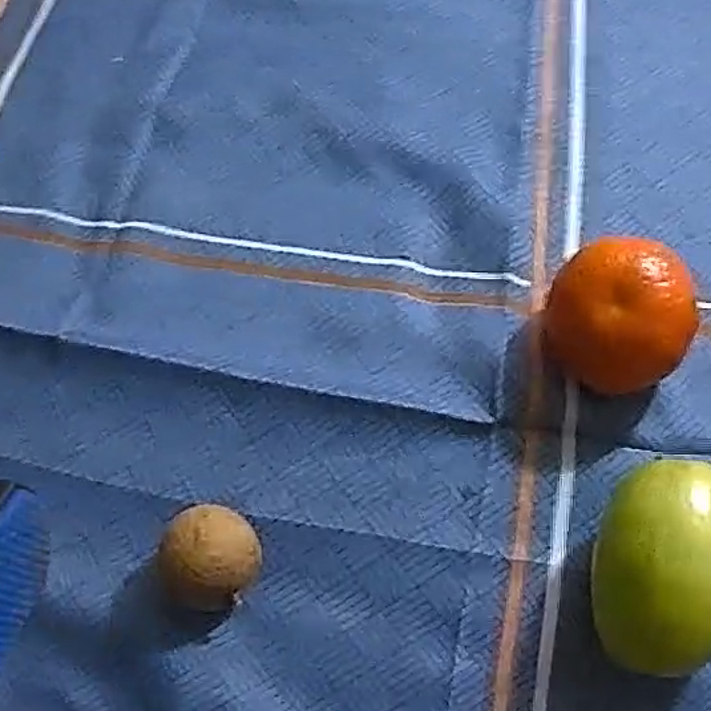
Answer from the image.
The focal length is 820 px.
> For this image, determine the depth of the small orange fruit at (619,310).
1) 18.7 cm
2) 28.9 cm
1
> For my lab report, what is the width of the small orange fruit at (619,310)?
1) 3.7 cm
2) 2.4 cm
1
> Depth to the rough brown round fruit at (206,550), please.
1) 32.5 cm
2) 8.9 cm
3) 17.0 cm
3
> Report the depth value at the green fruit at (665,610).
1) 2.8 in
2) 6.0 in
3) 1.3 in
2
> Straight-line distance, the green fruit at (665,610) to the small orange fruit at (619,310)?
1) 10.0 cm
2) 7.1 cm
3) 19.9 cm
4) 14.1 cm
2
